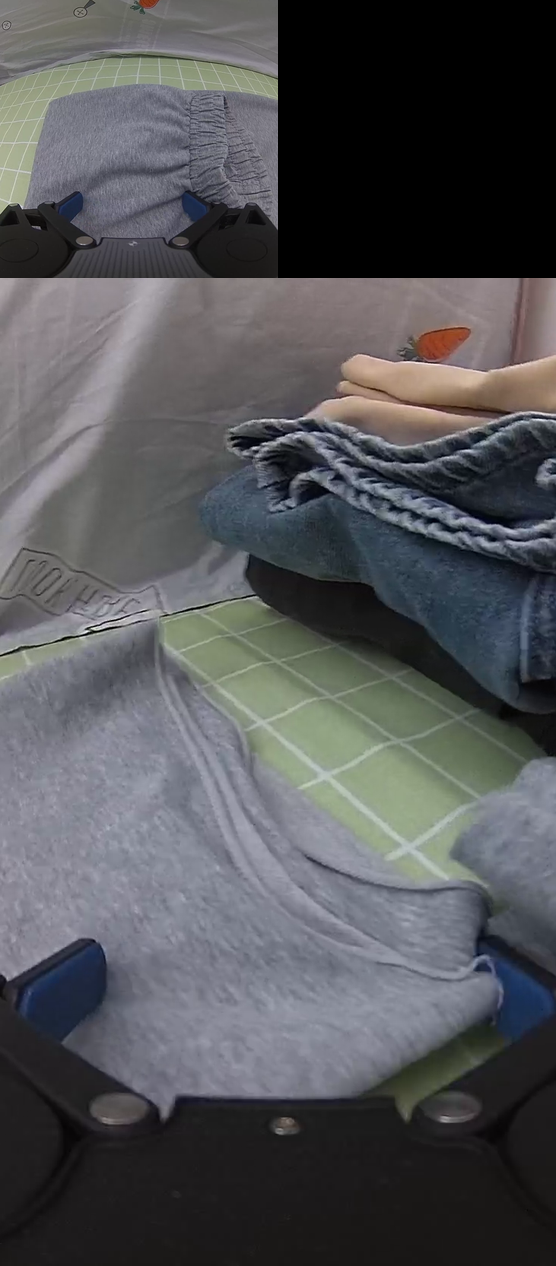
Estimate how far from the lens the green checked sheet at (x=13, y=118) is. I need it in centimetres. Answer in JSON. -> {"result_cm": 24.3}
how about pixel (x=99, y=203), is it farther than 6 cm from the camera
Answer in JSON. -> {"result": true}
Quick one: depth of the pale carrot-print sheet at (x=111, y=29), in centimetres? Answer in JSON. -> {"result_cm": 29.0}
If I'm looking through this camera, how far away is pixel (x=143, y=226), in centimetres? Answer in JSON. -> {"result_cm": 12.9}
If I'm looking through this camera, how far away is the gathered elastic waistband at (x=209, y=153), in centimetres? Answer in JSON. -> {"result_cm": 14.5}
